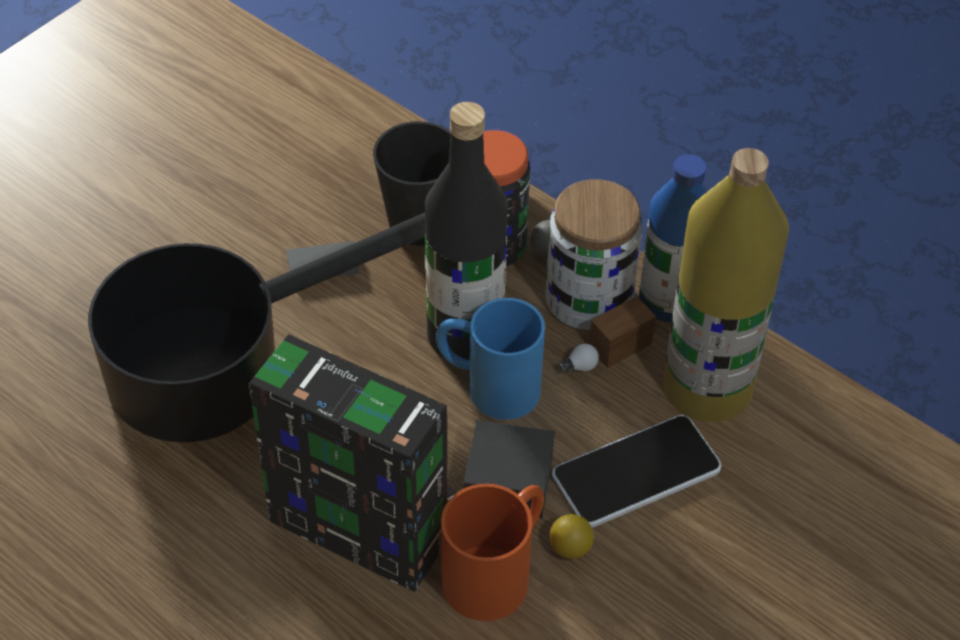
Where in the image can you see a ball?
(571,536)

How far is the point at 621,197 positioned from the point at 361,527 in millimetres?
413

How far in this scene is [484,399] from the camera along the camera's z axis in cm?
165.5

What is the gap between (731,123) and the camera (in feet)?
9.231

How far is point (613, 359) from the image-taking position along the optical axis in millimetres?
1704

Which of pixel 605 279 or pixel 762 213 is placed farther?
pixel 605 279

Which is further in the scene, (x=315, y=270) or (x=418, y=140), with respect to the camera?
(x=418, y=140)

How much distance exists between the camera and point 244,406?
1.642 meters

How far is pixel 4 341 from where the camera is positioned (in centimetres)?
172.1

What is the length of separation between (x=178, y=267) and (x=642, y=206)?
45.00 inches

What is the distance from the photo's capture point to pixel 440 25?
9.691 ft

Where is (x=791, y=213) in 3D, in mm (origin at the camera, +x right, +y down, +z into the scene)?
(481, -164, 2690)

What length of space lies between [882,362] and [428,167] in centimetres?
96.8

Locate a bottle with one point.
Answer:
(725, 293)

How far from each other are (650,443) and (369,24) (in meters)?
1.489

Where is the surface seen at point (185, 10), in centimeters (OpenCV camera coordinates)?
(-34.4, -36.1, 203.4)

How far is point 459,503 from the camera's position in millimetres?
1504

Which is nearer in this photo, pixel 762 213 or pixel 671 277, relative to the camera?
pixel 762 213

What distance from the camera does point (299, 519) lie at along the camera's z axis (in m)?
1.559
